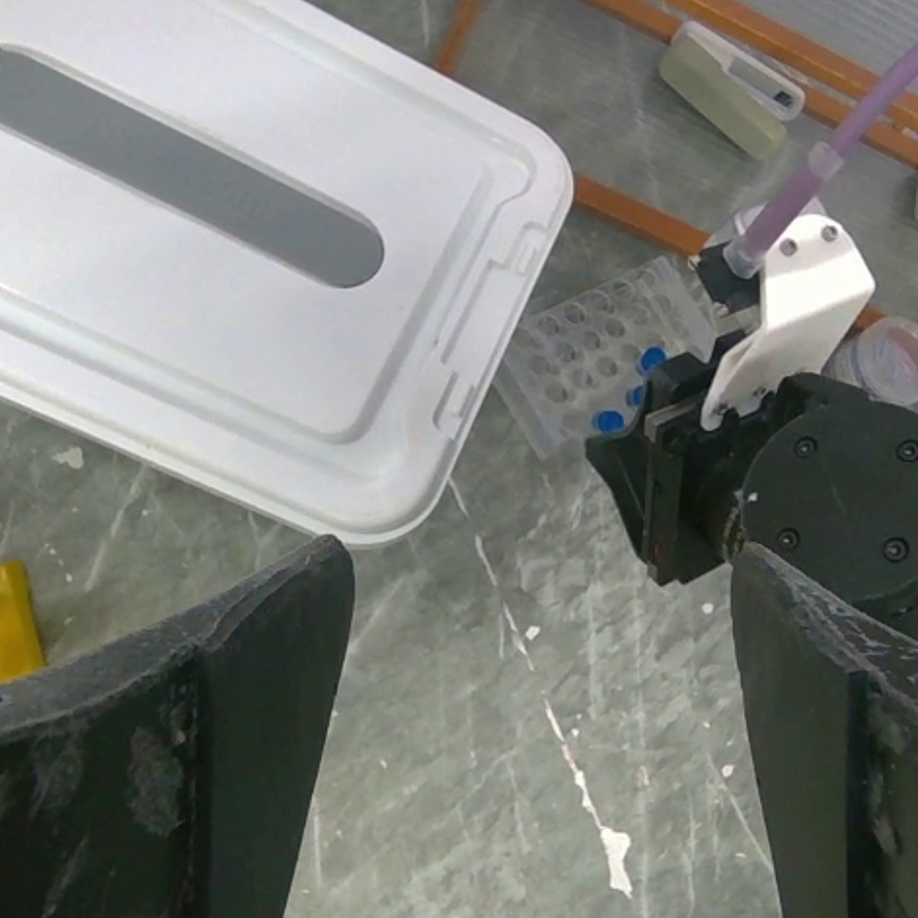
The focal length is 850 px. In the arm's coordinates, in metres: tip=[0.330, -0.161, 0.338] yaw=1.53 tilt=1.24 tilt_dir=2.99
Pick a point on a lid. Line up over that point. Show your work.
Lid: at (131, 195)
Where the gripper would land: (371, 683)
Error right in the image ≈ -0.120 m
Error up in the image ≈ 0.165 m
Image right, in the arm's axes = (cos(yaw), sin(yaw)) = (cos(1.53), sin(1.53)) = (0.041, 0.999)
Image up, in the arm's axes = (-sin(yaw), cos(yaw)) = (-0.999, 0.041)
Move = error right · image right + error up · image up = -0.120 · (0.041, 0.999) + 0.165 · (-0.999, 0.041) = (-0.170, -0.113) m
Target = tip + move = (0.330, -0.161) + (-0.170, -0.113) = (0.160, -0.274) m
Distance to move = √((-0.170)² + (-0.113)²) = 0.204 m
Already lined up (within 0.02 m)? 0.204 ≥ 0.02, so no
